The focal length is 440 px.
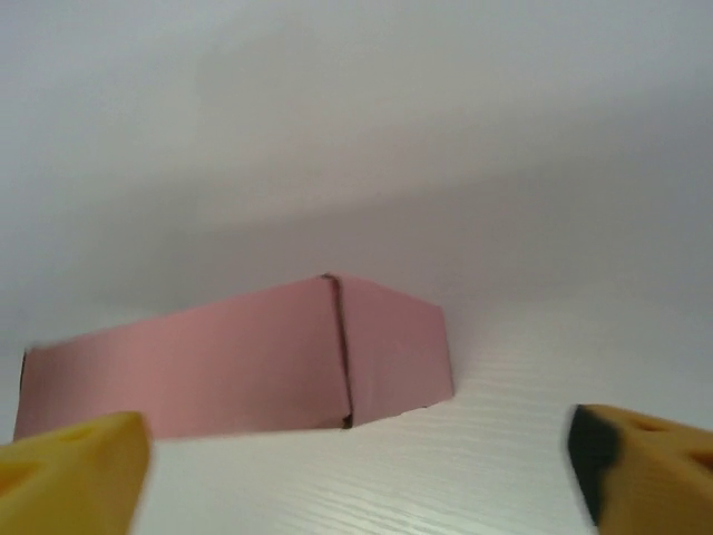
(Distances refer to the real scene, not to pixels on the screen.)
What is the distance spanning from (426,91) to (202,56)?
0.179 meters

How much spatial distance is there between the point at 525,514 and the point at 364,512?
2.87 inches

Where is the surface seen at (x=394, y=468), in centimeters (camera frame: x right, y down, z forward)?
(1.7, 9.4, 20.2)

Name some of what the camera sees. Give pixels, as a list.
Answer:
- box [246, 357]

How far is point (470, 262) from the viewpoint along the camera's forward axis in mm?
203

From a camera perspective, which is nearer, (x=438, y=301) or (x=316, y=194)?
(x=438, y=301)

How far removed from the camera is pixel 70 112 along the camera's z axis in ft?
1.230

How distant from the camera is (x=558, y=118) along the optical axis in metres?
0.196

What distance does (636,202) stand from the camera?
6.98 inches

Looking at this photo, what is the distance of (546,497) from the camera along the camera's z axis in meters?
0.173

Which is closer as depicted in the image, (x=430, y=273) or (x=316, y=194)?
(x=430, y=273)

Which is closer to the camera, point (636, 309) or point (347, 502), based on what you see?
point (636, 309)

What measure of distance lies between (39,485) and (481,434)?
165 mm

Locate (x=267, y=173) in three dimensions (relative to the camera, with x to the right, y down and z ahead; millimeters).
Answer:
(-55, -57, 266)

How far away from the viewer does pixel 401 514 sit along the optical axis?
0.197 m

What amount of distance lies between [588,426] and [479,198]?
0.135 meters

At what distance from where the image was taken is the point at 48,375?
0.164 meters

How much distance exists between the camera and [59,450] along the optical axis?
0.241 feet
